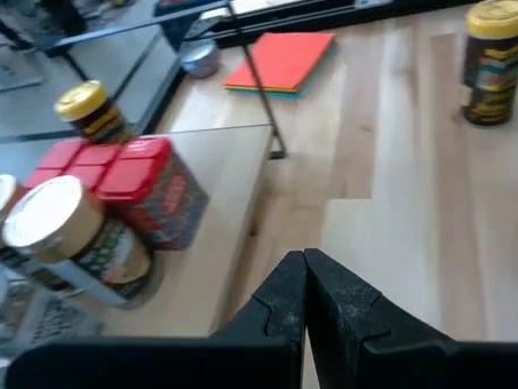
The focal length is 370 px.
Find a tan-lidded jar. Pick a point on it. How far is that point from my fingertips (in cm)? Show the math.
Where the fingertips would meet: at (299, 265), depth ~ 11.0 cm
Tan-lidded jar: at (61, 230), depth ~ 23.3 cm
Ahead = object depth - fingertip depth = 23.3 - 11.0 = 12.3 cm
Right of the fingertips ~ -13.9 cm
Down from the fingertips ~ 0.0 cm
Straight-line distance = sqrt(ahead**2 + right**2 + down**2) = sqrt(12.3**2 + (-13.9)**2 + 0.0**2) = 18.6 cm
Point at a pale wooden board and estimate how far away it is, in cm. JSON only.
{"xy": [223, 153], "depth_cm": 39.7}
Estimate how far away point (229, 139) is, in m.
0.410
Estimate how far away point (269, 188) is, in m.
0.409
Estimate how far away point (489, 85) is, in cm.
33.2
